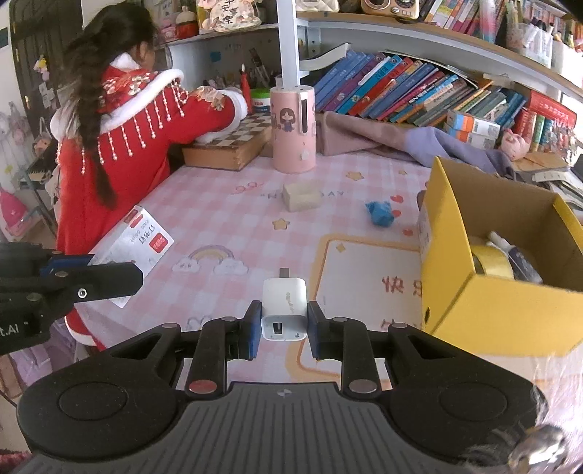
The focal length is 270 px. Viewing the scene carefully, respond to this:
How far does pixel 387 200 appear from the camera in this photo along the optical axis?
439mm

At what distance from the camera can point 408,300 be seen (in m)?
0.289

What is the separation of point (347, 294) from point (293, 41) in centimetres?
57.0

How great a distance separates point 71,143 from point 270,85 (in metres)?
0.607

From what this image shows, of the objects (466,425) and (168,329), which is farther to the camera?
(168,329)

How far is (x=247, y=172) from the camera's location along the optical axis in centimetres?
53.2

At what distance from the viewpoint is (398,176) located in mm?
499

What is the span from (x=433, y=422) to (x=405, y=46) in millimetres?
934

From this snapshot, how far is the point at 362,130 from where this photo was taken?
556mm

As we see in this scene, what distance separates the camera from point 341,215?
1.353 ft

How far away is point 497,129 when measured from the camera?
1.614 ft

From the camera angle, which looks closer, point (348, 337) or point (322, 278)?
point (348, 337)

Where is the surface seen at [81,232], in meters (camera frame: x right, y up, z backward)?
(-0.374, 0.020, -0.409)

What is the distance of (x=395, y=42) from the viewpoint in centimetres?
62.0

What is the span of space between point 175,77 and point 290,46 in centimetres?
28.6

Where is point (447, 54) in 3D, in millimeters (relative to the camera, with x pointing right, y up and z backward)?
(512, 581, -574)

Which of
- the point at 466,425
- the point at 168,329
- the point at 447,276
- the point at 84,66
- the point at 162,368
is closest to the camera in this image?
the point at 466,425
